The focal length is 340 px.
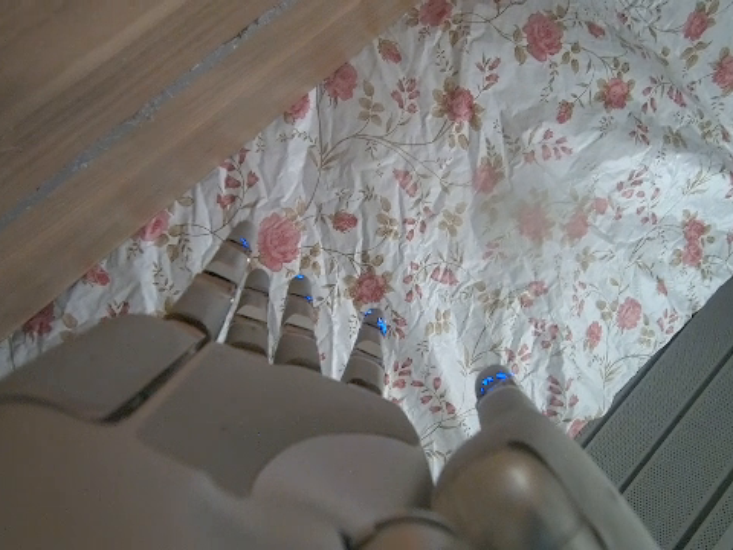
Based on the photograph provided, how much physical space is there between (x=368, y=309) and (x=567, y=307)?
0.394 m

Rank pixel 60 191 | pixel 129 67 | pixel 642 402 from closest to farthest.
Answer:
pixel 129 67 < pixel 60 191 < pixel 642 402

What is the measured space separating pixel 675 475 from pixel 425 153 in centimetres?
156.6

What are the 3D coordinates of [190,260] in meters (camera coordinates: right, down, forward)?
(-0.276, -0.021, 0.515)

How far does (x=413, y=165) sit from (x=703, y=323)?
141.9 centimetres

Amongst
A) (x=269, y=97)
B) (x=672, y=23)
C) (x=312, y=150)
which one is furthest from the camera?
(x=672, y=23)

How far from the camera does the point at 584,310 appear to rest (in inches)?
28.25

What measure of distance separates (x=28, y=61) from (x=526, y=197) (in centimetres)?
67.2

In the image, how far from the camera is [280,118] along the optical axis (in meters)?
0.547

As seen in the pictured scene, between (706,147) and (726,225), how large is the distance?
178 millimetres

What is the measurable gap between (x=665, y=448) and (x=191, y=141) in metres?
1.775

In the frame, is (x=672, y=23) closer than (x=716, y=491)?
Yes

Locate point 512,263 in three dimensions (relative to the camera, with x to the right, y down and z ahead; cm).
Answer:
(27.0, -1.9, 66.4)

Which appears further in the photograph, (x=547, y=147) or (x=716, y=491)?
(x=716, y=491)

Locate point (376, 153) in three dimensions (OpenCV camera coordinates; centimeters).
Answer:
(1.5, -19.0, 58.9)

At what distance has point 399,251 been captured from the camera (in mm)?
609

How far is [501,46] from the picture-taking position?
630 mm

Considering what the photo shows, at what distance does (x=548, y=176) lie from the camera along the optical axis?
66.1 cm

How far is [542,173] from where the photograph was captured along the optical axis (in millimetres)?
658

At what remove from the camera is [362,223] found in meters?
0.592

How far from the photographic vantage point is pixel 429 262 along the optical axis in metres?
0.631

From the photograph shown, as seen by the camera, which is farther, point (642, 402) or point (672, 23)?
point (642, 402)

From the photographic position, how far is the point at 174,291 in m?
0.513
